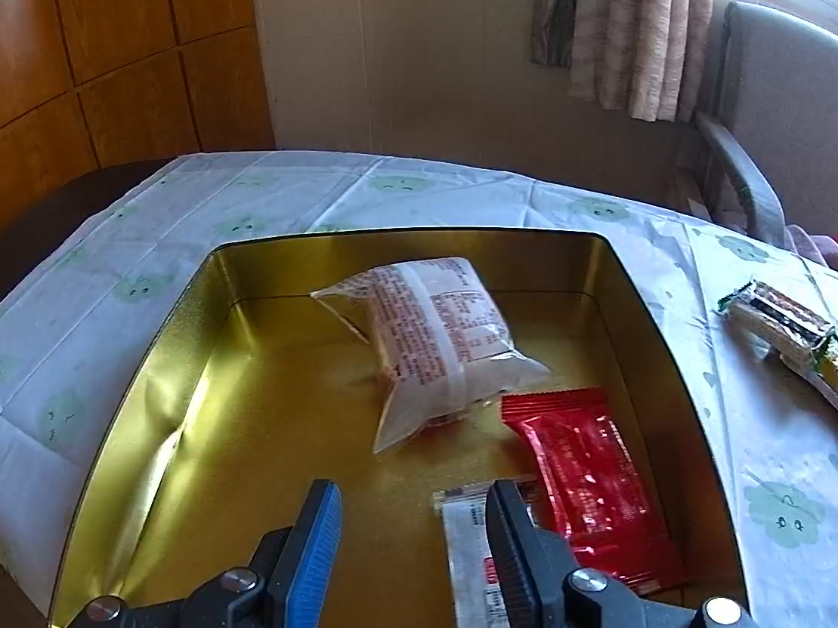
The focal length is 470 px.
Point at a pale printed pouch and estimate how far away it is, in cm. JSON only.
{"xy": [431, 339], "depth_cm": 22.1}
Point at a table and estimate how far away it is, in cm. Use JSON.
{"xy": [287, 195], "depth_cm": 46.7}
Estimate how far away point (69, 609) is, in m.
0.142
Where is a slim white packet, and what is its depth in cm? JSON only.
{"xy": [476, 595], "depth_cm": 17.4}
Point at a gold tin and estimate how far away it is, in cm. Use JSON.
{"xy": [181, 369], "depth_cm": 26.3}
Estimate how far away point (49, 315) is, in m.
0.357
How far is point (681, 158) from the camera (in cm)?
106.6
